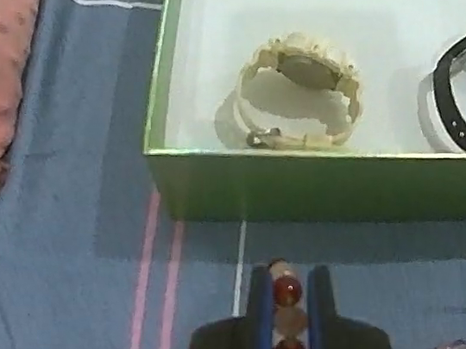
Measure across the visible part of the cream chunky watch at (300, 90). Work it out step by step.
Physical size ≈ 6.9 cm
Edge pixels: (235, 90), (360, 90)
Size in pixels = 360 − 235 = 125 px
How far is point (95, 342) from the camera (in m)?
0.23
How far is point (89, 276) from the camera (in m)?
0.24
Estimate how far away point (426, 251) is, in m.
0.26
